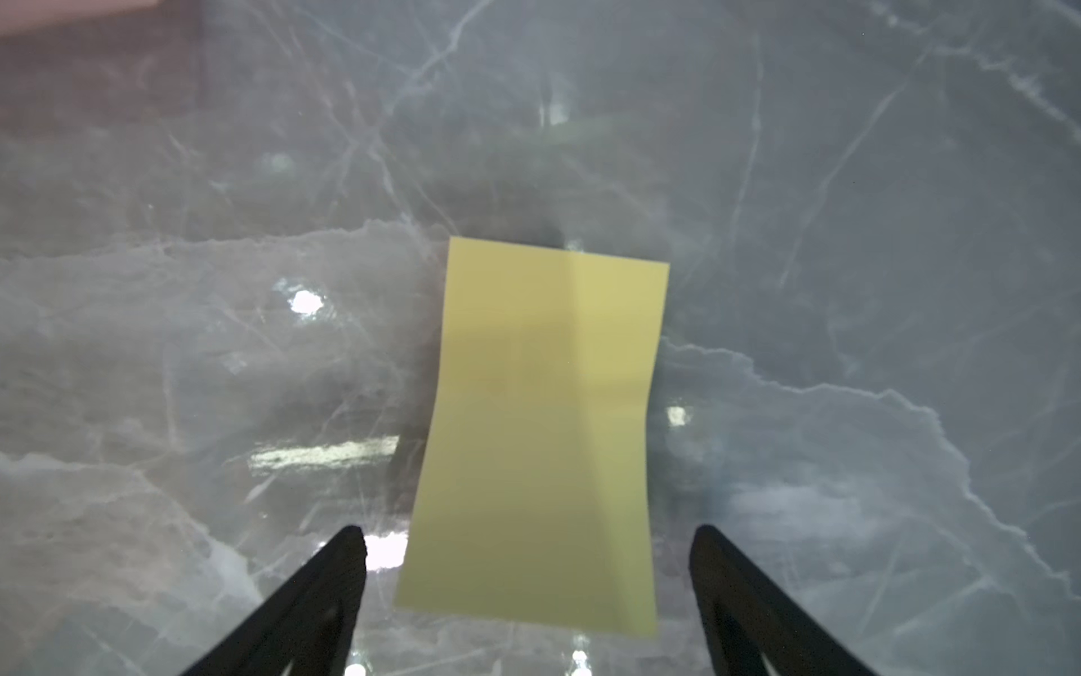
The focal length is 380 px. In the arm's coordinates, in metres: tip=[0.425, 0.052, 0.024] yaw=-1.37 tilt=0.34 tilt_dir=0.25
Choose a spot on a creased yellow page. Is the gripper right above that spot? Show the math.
Creased yellow page: at (537, 433)
Where the gripper would land: (531, 546)
Gap right in the image ≈ 0.002 m
Gap up in the image ≈ 0.028 m
Image right, in the arm's axes = (cos(yaw), sin(yaw)) = (cos(-1.37), sin(-1.37)) = (0.199, -0.980)
Image up, in the arm's axes = (-sin(yaw), cos(yaw)) = (0.980, 0.199)
Move = gap right × image right + gap up × image up = 0.002 × (0.199, -0.980) + 0.028 × (0.980, 0.199) = (0.028, 0.004) m
Goal = tip + move = (0.425, 0.052) + (0.028, 0.004) = (0.453, 0.056) m
Length of the move = √(0.028² + 0.004²) = 0.028 m
Lined up (within 0.02 m)? 0.028 ≥ 0.02, so no
